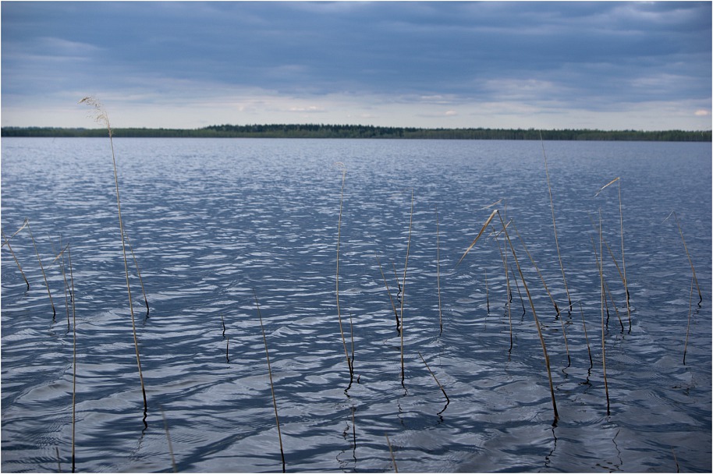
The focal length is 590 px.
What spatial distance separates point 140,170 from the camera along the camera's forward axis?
56.9 metres

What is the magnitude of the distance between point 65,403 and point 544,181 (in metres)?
43.3

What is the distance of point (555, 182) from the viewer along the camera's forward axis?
46.0 meters

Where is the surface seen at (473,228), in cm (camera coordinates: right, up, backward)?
(475, 33, -2403)

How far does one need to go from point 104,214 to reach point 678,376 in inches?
970

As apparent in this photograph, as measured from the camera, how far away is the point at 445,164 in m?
69.7

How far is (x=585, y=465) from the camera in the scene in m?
6.68

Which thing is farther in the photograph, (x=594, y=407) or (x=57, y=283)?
(x=57, y=283)

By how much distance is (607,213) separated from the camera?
29.0 meters

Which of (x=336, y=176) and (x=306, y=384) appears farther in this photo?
(x=336, y=176)

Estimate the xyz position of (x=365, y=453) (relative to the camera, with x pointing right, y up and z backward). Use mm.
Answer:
(105, -2525, -6887)

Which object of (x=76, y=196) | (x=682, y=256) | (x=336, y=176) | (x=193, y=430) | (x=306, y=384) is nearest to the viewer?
(x=193, y=430)

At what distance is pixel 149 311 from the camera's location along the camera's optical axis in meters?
12.3

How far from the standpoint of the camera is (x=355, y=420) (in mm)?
7648

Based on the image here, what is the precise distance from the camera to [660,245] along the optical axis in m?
20.5

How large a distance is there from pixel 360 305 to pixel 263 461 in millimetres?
6502

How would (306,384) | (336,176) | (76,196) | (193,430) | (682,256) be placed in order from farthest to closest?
1. (336,176)
2. (76,196)
3. (682,256)
4. (306,384)
5. (193,430)

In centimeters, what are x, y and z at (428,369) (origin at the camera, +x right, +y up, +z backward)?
(111, -205, -909)

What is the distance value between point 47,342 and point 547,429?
8384mm

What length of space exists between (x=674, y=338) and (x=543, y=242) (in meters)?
9.98

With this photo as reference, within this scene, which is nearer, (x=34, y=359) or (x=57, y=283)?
(x=34, y=359)

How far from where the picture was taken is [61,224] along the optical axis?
938 inches

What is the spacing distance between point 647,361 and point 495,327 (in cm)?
280
